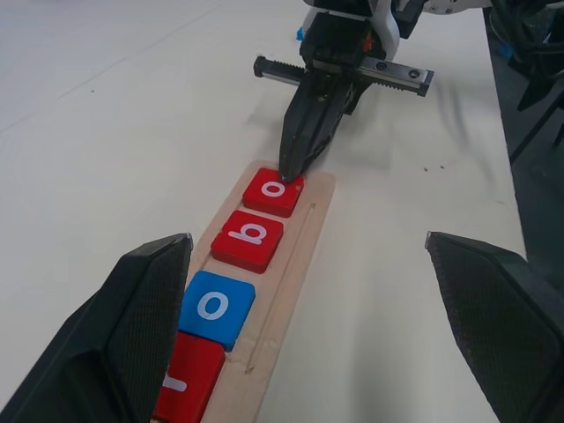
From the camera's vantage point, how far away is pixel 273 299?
168 millimetres

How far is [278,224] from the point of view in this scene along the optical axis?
19.2 cm

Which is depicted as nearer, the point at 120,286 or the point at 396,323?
the point at 120,286

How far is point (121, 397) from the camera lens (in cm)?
6.3

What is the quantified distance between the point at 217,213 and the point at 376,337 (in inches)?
4.35

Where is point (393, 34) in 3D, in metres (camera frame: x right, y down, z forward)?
(0.073, -0.116, 0.225)

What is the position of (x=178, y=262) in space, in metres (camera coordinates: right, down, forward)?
(-0.027, 0.013, 0.093)

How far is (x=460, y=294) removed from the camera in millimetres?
85

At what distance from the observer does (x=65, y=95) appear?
324 mm

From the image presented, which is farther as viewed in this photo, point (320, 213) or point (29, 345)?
point (320, 213)

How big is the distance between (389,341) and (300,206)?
9.1 cm

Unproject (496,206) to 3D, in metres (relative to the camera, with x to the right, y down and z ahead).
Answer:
(0.133, -0.004, 0.214)

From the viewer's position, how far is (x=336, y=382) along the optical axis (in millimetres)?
142

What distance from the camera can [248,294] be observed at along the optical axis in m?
0.158

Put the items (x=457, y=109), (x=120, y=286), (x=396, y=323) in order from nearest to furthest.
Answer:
(x=120, y=286) < (x=396, y=323) < (x=457, y=109)

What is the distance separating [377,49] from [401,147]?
7.1cm

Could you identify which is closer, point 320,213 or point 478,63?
point 320,213

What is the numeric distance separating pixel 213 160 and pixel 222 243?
88mm

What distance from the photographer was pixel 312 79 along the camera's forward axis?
0.225m

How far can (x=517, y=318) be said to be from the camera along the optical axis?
0.065m

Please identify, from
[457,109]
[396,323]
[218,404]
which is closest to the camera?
[218,404]

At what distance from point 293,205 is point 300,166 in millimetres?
27

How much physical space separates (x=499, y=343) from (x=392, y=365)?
0.086 meters
